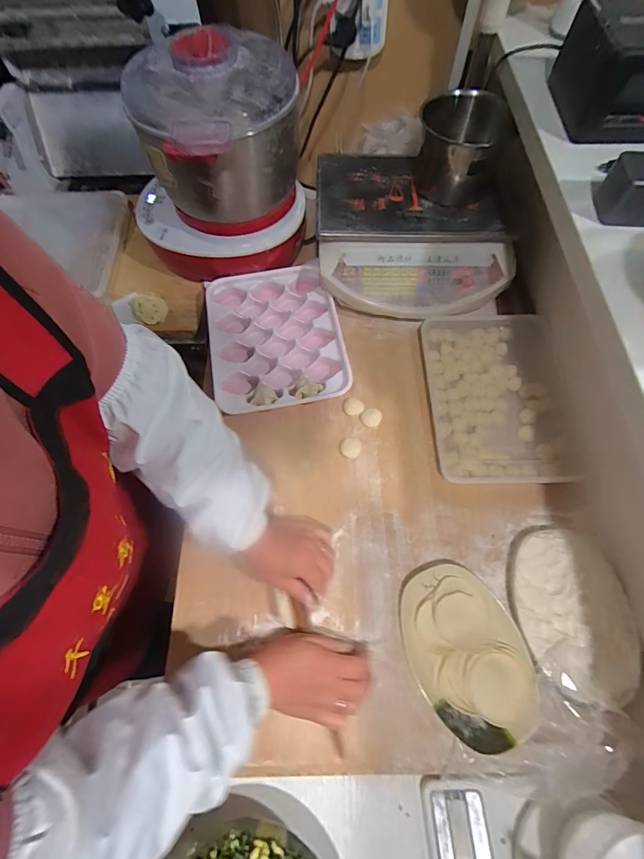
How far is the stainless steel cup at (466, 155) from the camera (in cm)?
63.3
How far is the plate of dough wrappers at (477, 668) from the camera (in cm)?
47.3
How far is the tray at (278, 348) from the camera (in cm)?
66.1
